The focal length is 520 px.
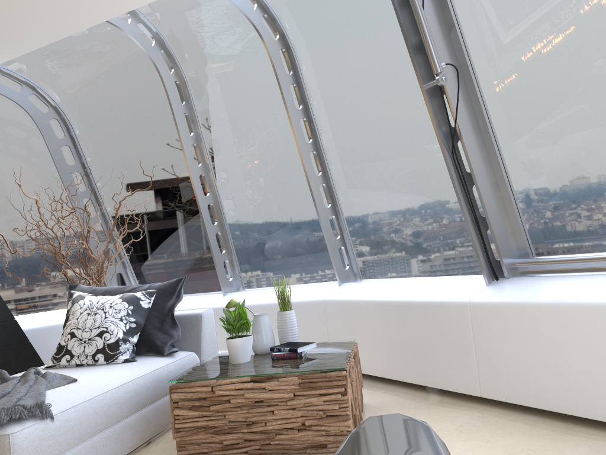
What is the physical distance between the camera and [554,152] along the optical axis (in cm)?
299

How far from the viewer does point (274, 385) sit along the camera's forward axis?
2.71 meters

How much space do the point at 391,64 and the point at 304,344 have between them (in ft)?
6.64

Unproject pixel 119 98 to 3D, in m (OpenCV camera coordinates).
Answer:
(-1.85, -1.30, 5.31)

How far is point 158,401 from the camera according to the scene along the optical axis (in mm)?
3245

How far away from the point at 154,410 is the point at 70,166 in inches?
136

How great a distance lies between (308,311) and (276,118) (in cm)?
175

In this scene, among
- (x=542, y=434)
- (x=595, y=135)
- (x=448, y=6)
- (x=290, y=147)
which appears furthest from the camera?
(x=290, y=147)

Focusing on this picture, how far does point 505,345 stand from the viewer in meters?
2.98

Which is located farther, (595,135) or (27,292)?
(27,292)

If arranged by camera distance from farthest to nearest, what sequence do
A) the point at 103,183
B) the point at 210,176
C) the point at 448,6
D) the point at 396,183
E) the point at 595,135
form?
the point at 103,183
the point at 210,176
the point at 396,183
the point at 448,6
the point at 595,135

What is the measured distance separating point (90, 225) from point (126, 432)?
11.0ft

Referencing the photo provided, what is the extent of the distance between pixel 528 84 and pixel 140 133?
12.4 feet

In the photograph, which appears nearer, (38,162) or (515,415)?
(515,415)

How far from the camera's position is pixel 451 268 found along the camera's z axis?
392 centimetres

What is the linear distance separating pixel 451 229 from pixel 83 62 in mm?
3818

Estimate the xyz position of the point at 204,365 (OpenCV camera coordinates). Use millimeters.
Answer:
(-595, 831, 3171)

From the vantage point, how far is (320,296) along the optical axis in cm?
454

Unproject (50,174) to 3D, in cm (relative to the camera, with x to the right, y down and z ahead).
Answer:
(-266, -56, 552)

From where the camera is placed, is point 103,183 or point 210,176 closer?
point 210,176

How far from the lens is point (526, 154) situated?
10.3 feet

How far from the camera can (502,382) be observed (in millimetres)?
3004

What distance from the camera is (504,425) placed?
279 cm
